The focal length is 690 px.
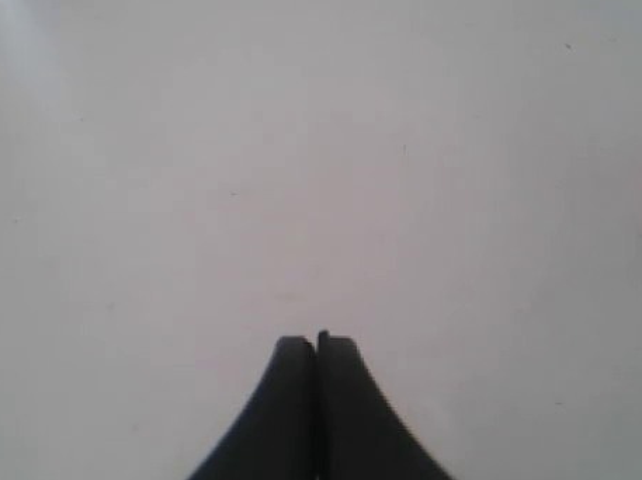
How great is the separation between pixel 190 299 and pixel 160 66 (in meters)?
0.201

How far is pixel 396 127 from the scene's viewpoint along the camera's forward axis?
383 millimetres

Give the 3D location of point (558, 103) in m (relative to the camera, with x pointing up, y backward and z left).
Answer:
(0.076, -0.384, -0.131)

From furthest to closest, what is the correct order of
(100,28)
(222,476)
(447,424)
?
(100,28)
(447,424)
(222,476)

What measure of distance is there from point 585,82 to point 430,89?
86 millimetres

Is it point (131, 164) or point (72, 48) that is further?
point (72, 48)

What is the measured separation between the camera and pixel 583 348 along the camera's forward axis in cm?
27.4

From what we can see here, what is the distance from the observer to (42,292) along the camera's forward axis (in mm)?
314

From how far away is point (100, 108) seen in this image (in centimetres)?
41.5

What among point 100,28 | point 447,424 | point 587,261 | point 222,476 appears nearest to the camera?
point 222,476

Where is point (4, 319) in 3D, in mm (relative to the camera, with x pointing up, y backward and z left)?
(-35, -304, 138)

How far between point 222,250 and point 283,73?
0.152m

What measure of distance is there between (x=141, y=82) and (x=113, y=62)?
35mm

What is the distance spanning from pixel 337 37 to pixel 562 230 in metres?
0.213

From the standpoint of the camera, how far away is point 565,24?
0.438 m

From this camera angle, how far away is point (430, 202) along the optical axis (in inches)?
13.37

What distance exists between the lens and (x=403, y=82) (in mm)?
413

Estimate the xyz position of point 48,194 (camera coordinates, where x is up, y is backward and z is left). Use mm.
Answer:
(24, -362, 144)

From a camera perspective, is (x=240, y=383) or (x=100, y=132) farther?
(x=100, y=132)

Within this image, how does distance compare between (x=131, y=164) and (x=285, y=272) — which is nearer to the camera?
(x=285, y=272)

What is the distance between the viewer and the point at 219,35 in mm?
465

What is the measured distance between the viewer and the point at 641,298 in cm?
28.9

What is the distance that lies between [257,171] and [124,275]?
0.297 feet
